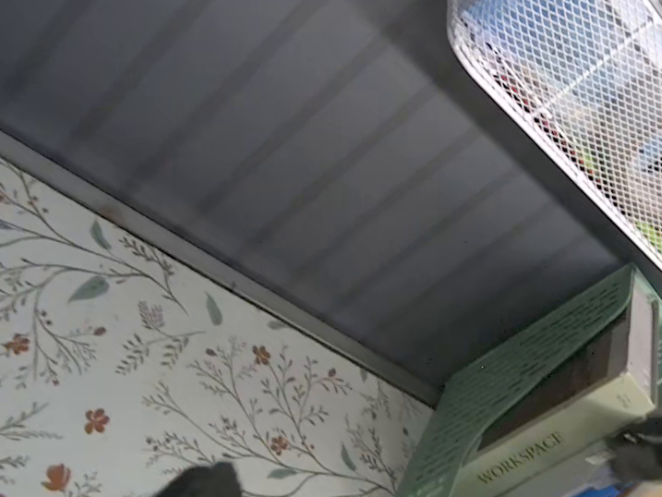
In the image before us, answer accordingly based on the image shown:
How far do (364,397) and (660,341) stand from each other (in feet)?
1.024

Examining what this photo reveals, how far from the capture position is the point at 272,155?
595mm

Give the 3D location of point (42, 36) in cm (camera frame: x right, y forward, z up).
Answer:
(-21.0, 54.9, 15.7)

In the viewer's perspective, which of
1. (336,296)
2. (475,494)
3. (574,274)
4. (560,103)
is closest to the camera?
(560,103)

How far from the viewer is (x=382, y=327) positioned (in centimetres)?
73.9

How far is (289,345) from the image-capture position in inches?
26.06

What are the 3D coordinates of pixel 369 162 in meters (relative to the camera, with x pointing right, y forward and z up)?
(0.038, 0.584, 0.074)

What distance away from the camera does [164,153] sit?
613mm

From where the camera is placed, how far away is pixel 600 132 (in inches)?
14.76

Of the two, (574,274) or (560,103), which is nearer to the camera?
(560,103)

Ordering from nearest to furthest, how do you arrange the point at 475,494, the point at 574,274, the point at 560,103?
the point at 560,103 < the point at 475,494 < the point at 574,274

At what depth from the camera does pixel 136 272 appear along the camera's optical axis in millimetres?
598

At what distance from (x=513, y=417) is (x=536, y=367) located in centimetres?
5.9

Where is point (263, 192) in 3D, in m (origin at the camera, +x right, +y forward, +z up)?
(-0.055, 0.626, 0.051)

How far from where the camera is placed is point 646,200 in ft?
1.296

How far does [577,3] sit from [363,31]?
0.195 metres

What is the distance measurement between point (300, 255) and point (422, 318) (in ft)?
0.502

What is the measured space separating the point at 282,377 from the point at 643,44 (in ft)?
1.428

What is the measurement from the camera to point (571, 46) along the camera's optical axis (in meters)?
0.361

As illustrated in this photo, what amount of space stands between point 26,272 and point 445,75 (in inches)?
13.20

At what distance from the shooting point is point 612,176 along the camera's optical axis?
1.269 ft

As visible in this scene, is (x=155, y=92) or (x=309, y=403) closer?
(x=155, y=92)

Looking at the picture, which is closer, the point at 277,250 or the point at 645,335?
the point at 645,335
